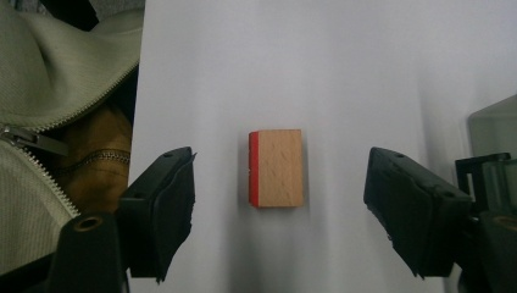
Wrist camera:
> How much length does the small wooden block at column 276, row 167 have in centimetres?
4 centimetres
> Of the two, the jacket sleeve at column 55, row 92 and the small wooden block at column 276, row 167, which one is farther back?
the jacket sleeve
